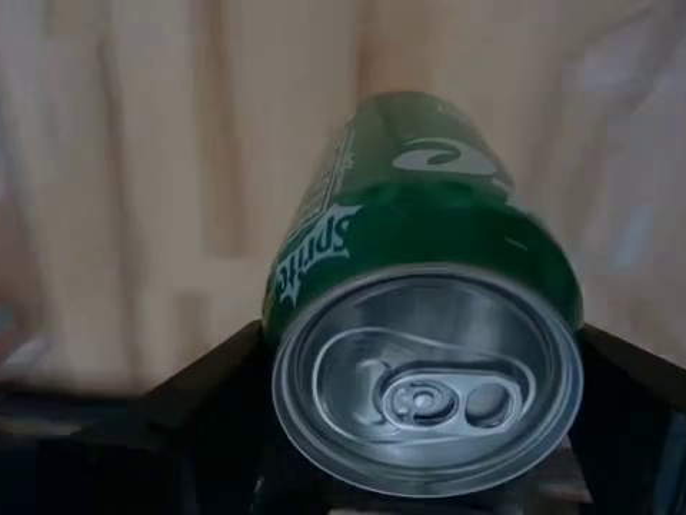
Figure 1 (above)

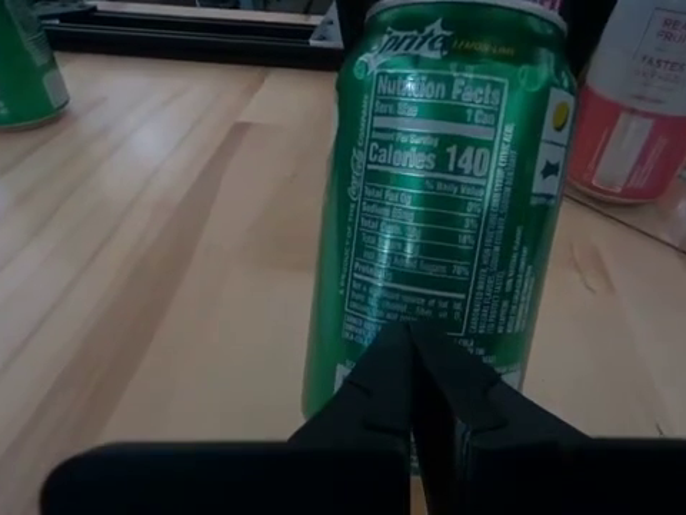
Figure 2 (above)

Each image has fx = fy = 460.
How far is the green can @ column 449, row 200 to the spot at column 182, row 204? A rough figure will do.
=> 200 mm
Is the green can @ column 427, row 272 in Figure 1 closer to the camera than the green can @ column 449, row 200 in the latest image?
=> yes
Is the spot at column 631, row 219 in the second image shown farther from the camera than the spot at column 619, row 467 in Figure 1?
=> yes
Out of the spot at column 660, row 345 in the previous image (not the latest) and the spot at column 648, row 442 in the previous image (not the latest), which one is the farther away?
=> the spot at column 660, row 345 in the previous image (not the latest)
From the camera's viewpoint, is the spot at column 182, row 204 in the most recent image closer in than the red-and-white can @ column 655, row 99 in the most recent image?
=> no
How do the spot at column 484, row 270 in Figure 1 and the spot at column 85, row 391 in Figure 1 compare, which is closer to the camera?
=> the spot at column 484, row 270 in Figure 1
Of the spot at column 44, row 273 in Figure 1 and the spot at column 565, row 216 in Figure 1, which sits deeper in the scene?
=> the spot at column 44, row 273 in Figure 1
